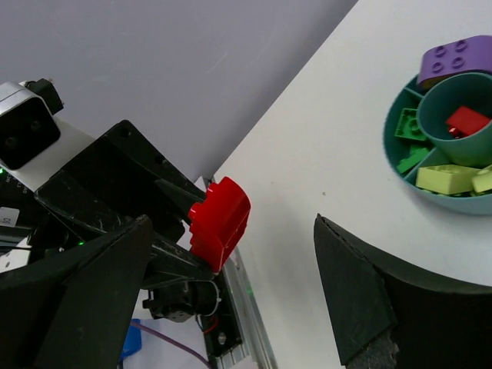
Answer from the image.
### If one sentence says the purple brick at (x=469, y=54) is not left of centre and another says the purple brick at (x=469, y=54) is not right of centre, which sentence is wrong, the second or the first?
The second

### To push the teal cup off the nearer of the photo's left and right edges, which side of it do I poke, left or right?
Left

### After mirroring the image left-to-right, which would appear higher, the purple brick at (x=469, y=54) or the red lego at (x=465, y=119)?
The purple brick

### Does a band rising from the image's bottom edge touch the purple brick at (x=469, y=54) before it touches the red lego at (x=465, y=119)?
No

### Is the gripper's right side, from the camera's view, the side facing the teal cup?
Yes

